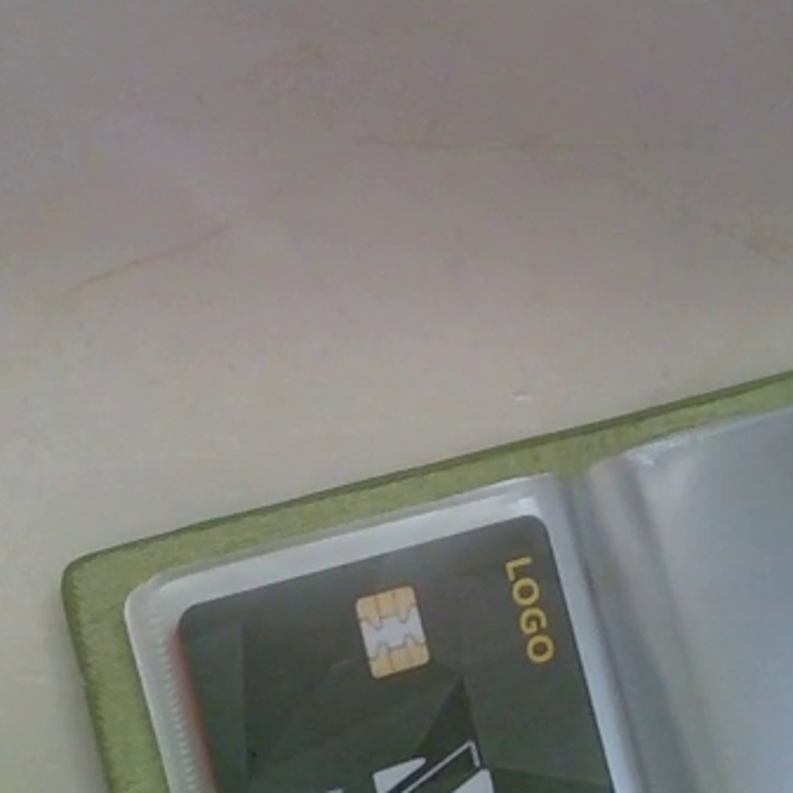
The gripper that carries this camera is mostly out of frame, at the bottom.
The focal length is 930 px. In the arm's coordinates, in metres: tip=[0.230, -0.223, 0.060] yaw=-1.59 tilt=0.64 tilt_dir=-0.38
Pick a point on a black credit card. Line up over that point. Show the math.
Black credit card: at (396, 714)
Where the gripper would land: (335, 725)
Offset right in the image ~ 0.008 m
Offset up in the image ~ 0.001 m
Image right, in the arm's axes = (cos(yaw), sin(yaw)) = (cos(-1.59), sin(-1.59)) = (-0.019, -1.000)
Image up, in the arm's axes = (-sin(yaw), cos(yaw)) = (1.000, -0.019)
Move = offset right * image right + offset up * image up = 0.008 * (-0.019, -1.000) + 0.001 * (1.000, -0.019) = (0.001, -0.008) m
New position = tip + move = (0.230, -0.223) + (0.001, -0.008) = (0.231, -0.231) m
Distance to move = sqrt(0.001**2 + (-0.008)**2) = 0.008 m
Lined up before the move (within 0.02 m)? 0.008 < 0.02, so yes
